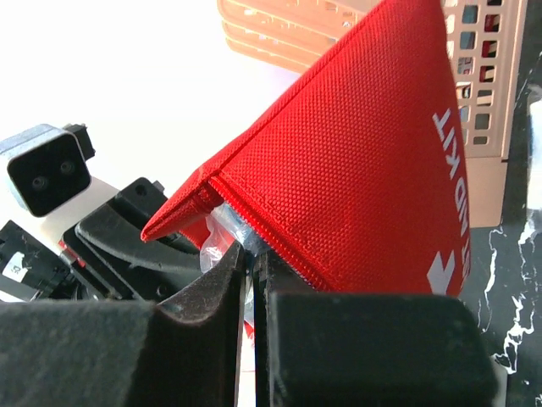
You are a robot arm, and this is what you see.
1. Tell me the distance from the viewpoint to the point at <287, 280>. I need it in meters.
The camera sees the point at <287, 280> at a depth of 0.093 meters.
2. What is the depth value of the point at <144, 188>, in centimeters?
The depth of the point at <144, 188> is 21.2 centimeters.
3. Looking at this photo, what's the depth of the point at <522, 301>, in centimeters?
The point at <522, 301> has a depth from the camera of 30.0 centimeters.
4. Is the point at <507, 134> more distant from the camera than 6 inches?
yes
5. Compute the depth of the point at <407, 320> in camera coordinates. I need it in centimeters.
The camera is separated from the point at <407, 320> by 3.3 centimeters.
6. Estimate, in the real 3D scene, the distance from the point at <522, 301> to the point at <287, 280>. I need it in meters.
In the real scene, the point at <522, 301> and the point at <287, 280> are separated by 0.311 meters, point to point.
